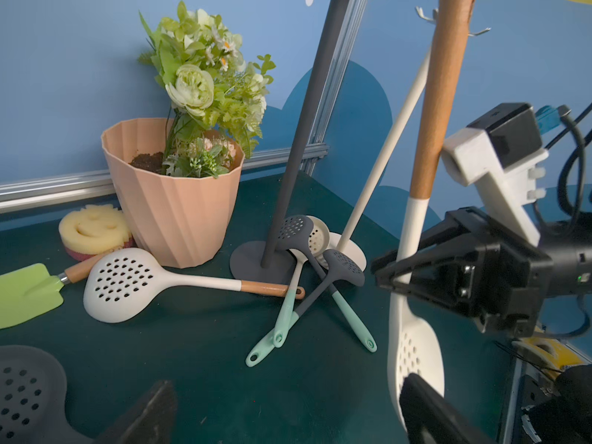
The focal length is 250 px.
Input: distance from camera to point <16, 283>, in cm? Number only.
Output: 30.6
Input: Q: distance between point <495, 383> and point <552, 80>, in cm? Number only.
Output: 52.9
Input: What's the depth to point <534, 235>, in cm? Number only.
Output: 19.0
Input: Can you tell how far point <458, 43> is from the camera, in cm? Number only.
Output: 16.0
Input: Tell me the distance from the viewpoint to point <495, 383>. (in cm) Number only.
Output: 44.1
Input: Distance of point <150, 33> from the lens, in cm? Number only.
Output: 33.2
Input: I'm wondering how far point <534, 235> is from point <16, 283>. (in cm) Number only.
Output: 55.9
